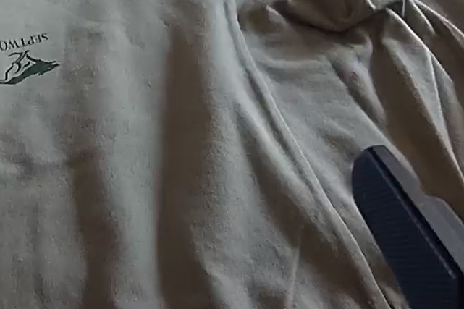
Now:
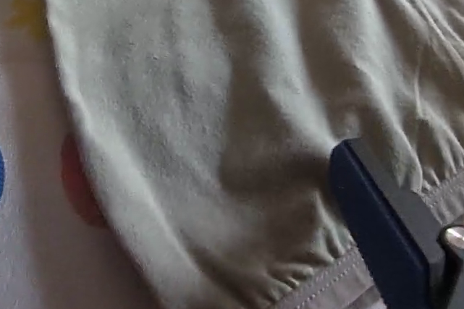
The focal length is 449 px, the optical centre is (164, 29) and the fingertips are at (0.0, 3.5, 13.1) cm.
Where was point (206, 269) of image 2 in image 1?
out of view
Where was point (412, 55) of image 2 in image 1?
[292, 234]
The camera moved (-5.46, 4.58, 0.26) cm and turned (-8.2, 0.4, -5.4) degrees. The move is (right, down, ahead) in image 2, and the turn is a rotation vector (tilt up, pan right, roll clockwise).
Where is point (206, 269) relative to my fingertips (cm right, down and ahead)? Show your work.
Same point in image 1: out of view, so can't triangulate
Depth: about 9.9 cm
Right of the camera: about 1.0 cm
Down from the camera: about 5.9 cm
From the fingertips = (right, down, depth) - fingertips = (1.0, 5.9, 9.9) - (0.0, 3.5, 13.1) = (1.0, 2.4, -3.2) cm
If I closed now, would that point be between the fingertips? maybe
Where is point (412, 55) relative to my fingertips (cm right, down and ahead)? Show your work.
Same point in image 1: (292, 234)
Lens distortion: too large to triangulate
Depth: about 14.7 cm
Right of the camera: about 9.1 cm
Down from the camera: about 0.9 cm
From the fingertips = (right, down, depth) - fingertips = (9.1, 0.9, 14.7) - (0.0, 3.5, 13.1) = (9.1, -2.6, 1.6) cm
If I closed now, would that point be between the fingertips? no
